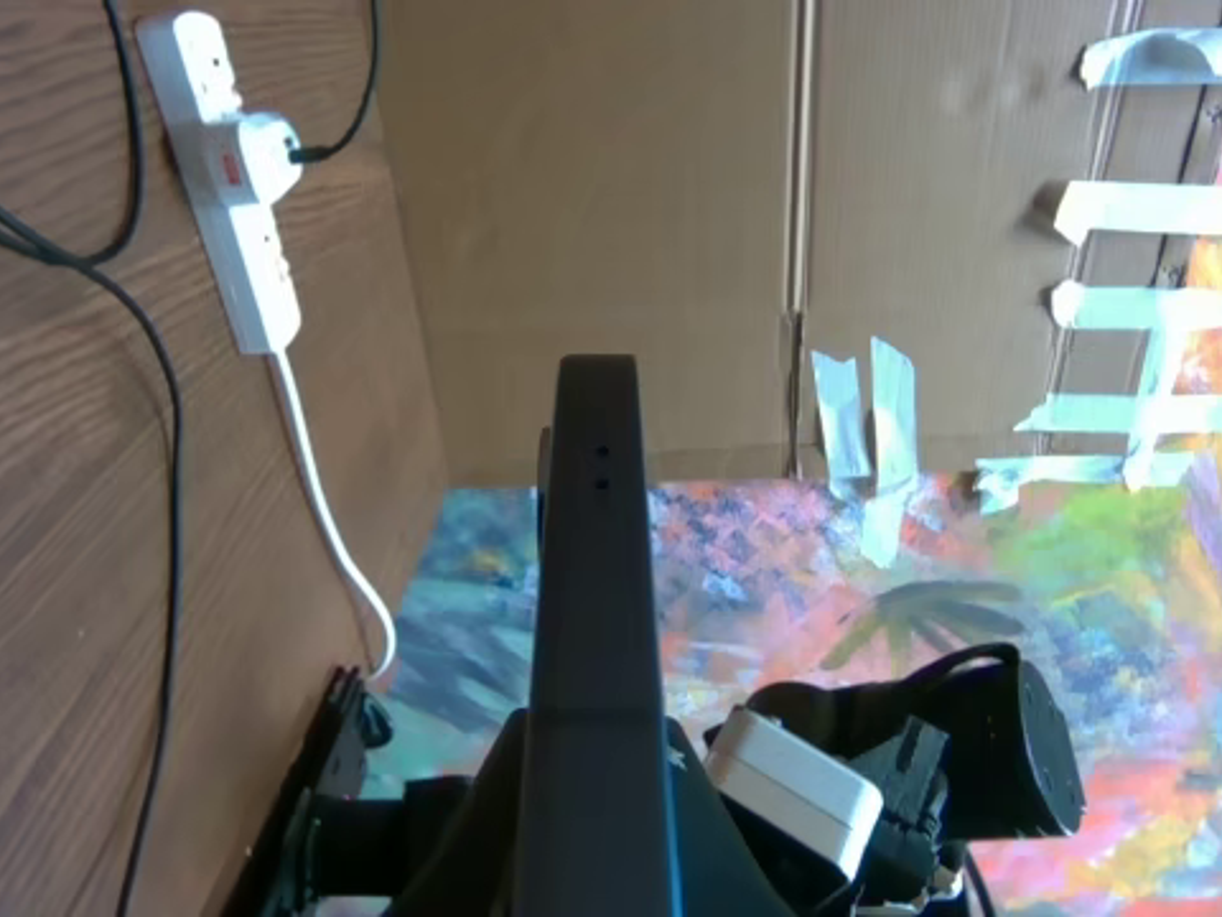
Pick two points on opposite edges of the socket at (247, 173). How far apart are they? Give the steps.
Actual size: about 6.3 cm
Endpoints: (188, 193), (288, 161)
Size in the image = sqrt((288 - 188)^2 + (193 - 161)^2) = 105 px
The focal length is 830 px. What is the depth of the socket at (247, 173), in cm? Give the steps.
Distance = focal length * actual size / size in the image = 830 * 6.3 / 105 = 49.8 cm
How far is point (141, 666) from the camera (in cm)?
44.4
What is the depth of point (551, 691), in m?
0.076
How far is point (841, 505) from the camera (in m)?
1.083
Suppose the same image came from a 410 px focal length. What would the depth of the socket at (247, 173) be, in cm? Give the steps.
Distance = focal length * actual size / size in the image = 410 * 6.3 / 105 = 24.6 cm
